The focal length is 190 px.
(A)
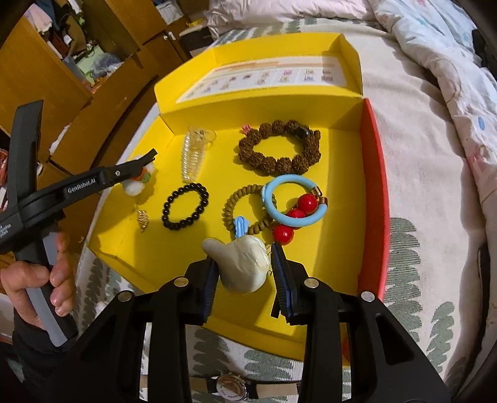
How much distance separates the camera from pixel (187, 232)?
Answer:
214 millimeters
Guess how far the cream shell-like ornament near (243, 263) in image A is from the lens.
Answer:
96 millimeters
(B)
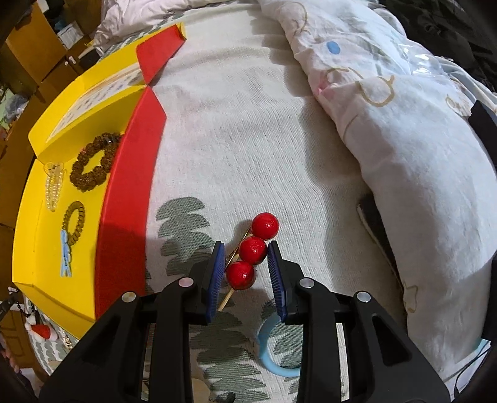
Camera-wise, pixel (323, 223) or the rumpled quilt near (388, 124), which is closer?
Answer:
the rumpled quilt near (388, 124)
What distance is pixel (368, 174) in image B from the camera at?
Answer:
132 millimeters
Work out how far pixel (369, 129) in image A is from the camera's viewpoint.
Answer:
157 millimeters
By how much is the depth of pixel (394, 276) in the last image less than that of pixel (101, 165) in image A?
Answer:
645 millimeters
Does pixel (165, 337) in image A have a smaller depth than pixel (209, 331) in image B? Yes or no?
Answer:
yes
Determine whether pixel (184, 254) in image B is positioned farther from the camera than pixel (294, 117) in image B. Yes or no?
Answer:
no
